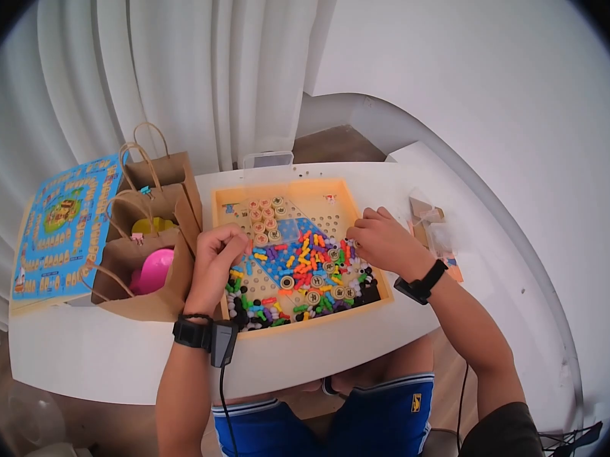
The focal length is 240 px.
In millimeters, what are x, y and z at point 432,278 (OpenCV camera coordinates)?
(196, 73, 315)

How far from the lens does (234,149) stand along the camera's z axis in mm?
967

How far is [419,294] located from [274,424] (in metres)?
0.369

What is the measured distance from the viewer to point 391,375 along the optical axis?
45.8 cm

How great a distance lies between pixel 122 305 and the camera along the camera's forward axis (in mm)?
205

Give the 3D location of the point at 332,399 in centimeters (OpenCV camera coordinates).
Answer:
(12.4, 73.3, 80.9)

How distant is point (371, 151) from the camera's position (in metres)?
1.742

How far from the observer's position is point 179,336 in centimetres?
26.3

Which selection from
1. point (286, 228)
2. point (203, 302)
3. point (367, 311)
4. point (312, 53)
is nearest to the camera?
point (203, 302)

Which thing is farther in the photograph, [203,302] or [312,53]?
[312,53]

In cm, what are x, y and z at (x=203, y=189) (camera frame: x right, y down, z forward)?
(-22.8, -9.0, 49.3)

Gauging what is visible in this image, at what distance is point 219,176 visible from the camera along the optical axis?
514 millimetres

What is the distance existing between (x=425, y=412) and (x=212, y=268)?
552 mm

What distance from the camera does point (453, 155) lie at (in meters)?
1.357

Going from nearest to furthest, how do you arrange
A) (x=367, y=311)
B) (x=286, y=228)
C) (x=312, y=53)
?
(x=367, y=311) < (x=286, y=228) < (x=312, y=53)

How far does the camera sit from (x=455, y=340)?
27.6 cm

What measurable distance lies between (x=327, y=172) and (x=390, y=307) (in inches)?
14.02

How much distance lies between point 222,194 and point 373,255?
33.0 cm

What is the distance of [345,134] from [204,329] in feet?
6.112

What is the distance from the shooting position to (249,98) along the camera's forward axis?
79.2 centimetres

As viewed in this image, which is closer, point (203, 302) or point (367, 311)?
point (203, 302)

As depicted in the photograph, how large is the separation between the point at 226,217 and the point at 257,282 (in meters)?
0.152
